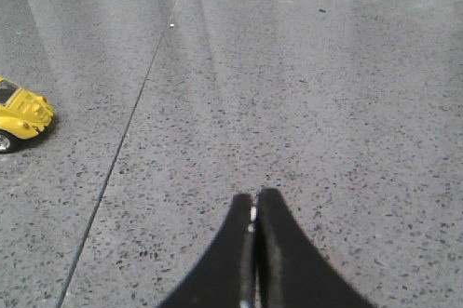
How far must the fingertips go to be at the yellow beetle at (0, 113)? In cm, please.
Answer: 22.7cm
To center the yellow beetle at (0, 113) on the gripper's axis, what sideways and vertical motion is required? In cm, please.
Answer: left: 15.7cm, down: 3.5cm
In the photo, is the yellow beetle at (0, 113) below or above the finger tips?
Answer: above
